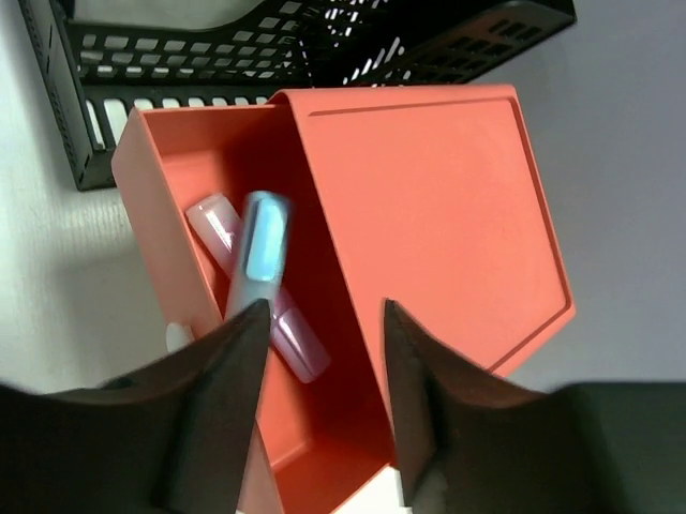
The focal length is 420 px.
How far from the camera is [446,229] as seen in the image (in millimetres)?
242

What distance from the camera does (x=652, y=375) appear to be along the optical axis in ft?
1.191

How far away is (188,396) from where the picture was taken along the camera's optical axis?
70 mm

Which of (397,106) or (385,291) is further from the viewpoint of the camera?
(397,106)

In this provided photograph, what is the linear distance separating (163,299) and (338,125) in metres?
0.116

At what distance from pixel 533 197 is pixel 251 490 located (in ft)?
0.865

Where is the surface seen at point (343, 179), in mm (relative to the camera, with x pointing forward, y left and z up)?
(200, 0, 40)

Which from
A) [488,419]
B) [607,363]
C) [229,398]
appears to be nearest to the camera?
[488,419]

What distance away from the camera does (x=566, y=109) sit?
38.9 centimetres

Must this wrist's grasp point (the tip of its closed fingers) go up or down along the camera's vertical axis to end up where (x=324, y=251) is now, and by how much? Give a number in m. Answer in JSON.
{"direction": "up", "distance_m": 0.023}

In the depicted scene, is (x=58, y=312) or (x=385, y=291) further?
(x=58, y=312)

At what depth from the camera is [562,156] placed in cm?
39.7

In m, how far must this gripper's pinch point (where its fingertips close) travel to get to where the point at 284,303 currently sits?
0.086

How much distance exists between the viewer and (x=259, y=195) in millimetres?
207

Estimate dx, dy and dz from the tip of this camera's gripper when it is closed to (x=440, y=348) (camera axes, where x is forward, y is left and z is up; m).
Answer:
(-0.049, -0.029, -0.004)

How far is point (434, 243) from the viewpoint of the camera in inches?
9.22

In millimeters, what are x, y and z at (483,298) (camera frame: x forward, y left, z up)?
(256, -86, -21)

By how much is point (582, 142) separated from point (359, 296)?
0.309 metres

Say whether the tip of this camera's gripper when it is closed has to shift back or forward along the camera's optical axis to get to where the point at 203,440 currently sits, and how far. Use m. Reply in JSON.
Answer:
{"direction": "back", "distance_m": 0.072}

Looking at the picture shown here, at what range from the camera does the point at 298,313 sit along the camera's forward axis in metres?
0.234

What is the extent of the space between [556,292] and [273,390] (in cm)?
21.6

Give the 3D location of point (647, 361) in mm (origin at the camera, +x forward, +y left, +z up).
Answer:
(364, -267, -86)

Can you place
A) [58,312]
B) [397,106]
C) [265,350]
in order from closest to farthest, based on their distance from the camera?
[265,350] < [397,106] < [58,312]

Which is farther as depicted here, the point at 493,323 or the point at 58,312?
the point at 58,312

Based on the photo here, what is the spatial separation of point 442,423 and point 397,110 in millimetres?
201

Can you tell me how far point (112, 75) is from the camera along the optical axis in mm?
330

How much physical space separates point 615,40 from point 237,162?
338 mm
